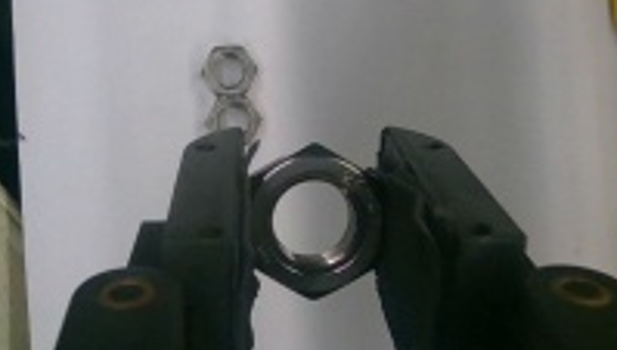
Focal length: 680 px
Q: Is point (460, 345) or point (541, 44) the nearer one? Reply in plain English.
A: Of point (460, 345) and point (541, 44), the one in front from the camera's view is point (460, 345).
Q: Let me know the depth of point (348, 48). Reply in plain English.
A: Judging by eye, point (348, 48) is 29.6cm from the camera.
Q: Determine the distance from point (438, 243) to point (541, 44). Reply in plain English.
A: Point (438, 243) and point (541, 44) are 25.2cm apart.
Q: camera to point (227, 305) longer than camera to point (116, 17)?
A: nope
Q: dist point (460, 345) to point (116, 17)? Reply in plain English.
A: Taking depth into account, point (460, 345) and point (116, 17) are 23.8cm apart.
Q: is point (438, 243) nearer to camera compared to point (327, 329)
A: yep
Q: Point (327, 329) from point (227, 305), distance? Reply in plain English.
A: Going straight from point (327, 329) to point (227, 305) covers 22.9cm.
